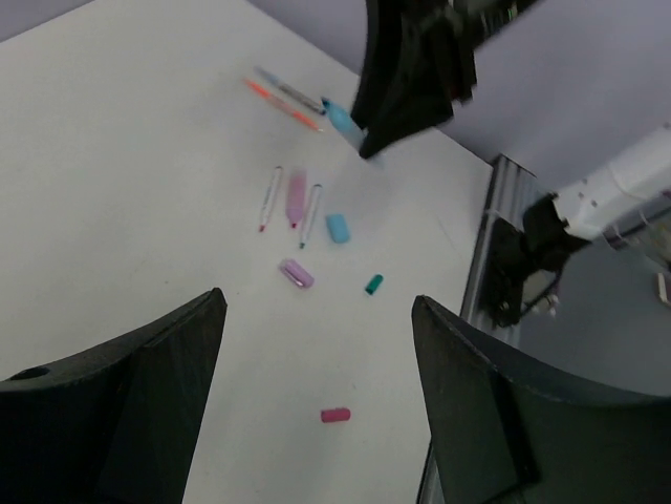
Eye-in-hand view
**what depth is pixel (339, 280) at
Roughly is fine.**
21 inches

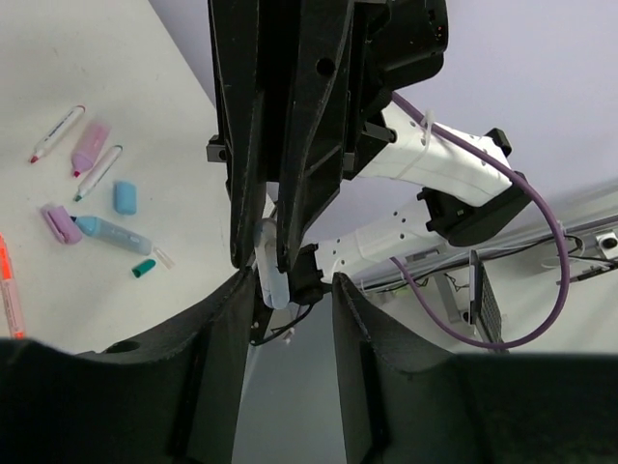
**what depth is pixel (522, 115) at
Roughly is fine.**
29 inches

